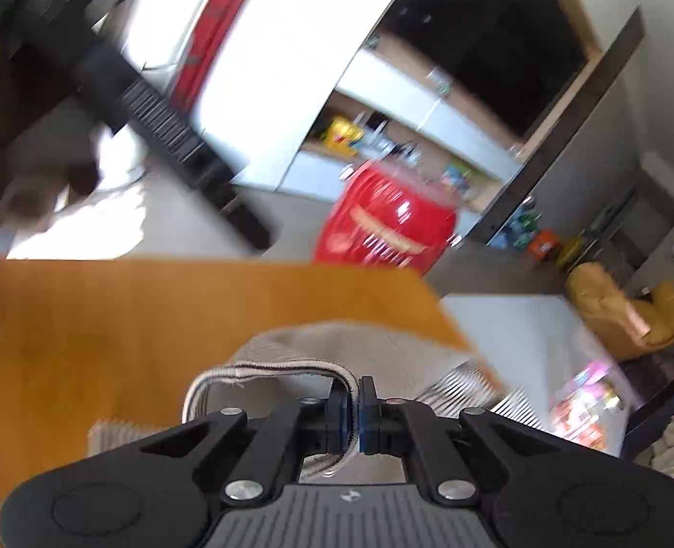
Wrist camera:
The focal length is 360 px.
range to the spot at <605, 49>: 69 inches.
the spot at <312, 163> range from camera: 65 inches.
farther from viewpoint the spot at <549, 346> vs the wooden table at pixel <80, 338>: The spot at <549, 346>.
